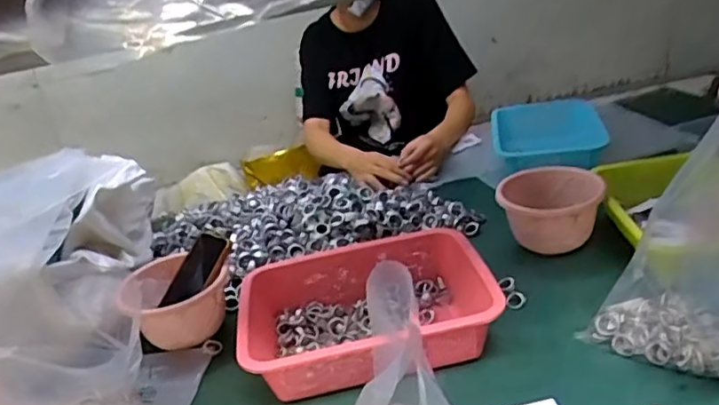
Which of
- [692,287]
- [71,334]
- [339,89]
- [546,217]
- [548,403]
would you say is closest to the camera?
[548,403]

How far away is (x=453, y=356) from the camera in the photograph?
71.1 cm

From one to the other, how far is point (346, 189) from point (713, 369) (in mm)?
564

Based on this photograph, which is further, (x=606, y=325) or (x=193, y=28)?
(x=606, y=325)

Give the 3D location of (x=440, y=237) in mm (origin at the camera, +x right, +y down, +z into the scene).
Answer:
(113, 49, 850)

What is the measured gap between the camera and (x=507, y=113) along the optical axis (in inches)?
51.10

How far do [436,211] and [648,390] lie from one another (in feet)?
1.505

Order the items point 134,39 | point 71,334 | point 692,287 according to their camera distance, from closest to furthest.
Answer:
point 134,39, point 692,287, point 71,334

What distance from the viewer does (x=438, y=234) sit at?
33.50 inches

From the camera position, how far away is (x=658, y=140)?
1163mm

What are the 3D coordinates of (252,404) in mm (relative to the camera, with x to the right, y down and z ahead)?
(-126, 237, 715)

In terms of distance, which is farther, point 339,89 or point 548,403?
point 339,89

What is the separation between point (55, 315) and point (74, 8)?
49.0 cm

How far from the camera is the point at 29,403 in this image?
552 mm

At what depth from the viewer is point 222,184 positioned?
2.182 metres

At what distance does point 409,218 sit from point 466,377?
350 mm

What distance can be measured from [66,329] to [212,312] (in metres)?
0.183

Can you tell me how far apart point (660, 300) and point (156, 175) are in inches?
78.59

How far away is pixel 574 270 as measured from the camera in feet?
2.851

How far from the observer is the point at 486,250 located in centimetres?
92.9

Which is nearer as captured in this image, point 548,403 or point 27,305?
point 548,403

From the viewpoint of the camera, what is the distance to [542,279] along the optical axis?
84.0 centimetres

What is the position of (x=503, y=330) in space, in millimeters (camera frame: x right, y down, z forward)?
(179, 160, 762)
